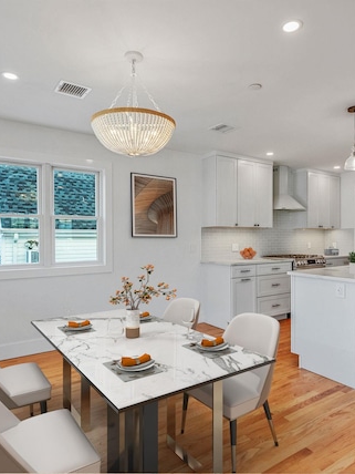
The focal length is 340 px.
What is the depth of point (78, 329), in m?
2.179
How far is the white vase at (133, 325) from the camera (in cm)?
204.7
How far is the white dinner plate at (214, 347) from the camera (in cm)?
180.0
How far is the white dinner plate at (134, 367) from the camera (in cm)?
151.8
